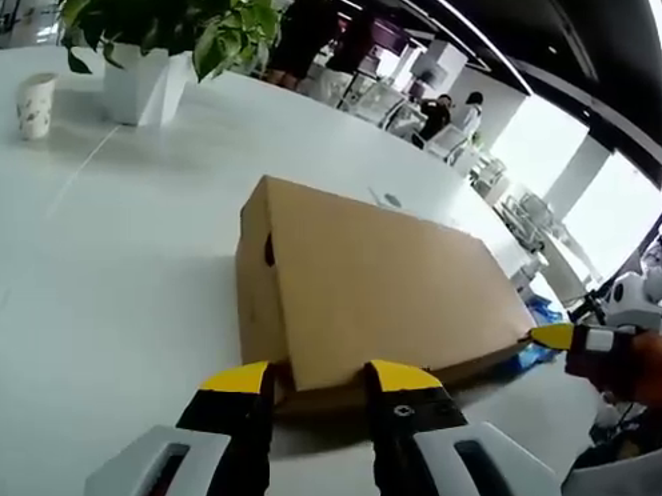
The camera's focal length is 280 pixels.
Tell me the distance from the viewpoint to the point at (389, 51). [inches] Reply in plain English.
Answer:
The point at (389, 51) sits 108.4 in from the camera.
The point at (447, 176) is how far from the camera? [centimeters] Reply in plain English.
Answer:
The distance between the lens and the point at (447, 176) is 99.5 cm.
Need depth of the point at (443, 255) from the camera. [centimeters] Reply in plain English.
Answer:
The estimated depth of the point at (443, 255) from the camera is 22.7 cm.
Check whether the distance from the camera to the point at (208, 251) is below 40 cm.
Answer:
yes
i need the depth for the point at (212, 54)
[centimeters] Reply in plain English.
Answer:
The distance from the camera to the point at (212, 54) is 23.3 cm.
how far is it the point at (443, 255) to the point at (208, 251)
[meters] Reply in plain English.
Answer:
The point at (443, 255) and the point at (208, 251) sit about 0.210 m from each other.
